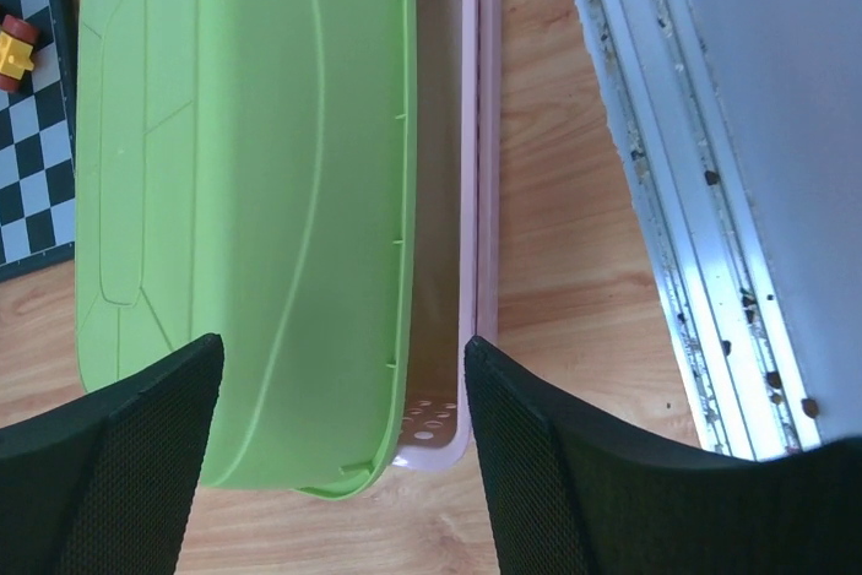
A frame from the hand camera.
how far from the green tub located at (247, 140) are the gripper tips right now
8.7 cm.
